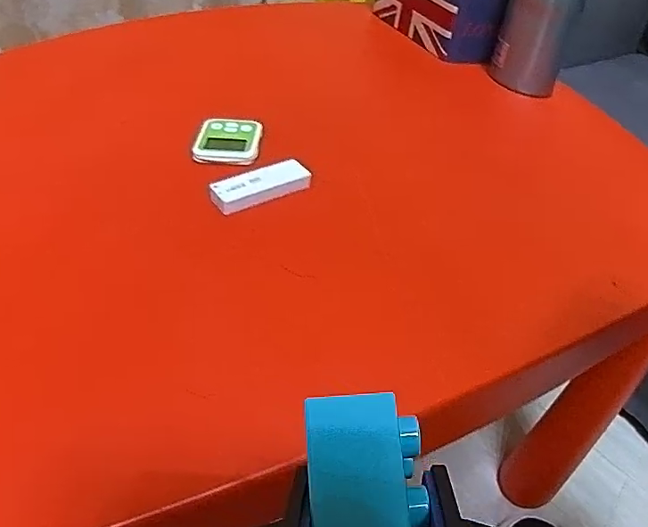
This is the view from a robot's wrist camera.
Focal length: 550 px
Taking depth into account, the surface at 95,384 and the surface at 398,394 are 5 in apart.
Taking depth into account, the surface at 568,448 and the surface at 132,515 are 21 in apart.
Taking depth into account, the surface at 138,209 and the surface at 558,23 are 15 in apart.
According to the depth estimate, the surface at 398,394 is 9 in from the camera.
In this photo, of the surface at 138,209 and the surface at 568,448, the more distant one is the surface at 568,448.
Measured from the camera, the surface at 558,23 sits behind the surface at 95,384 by 9 in.
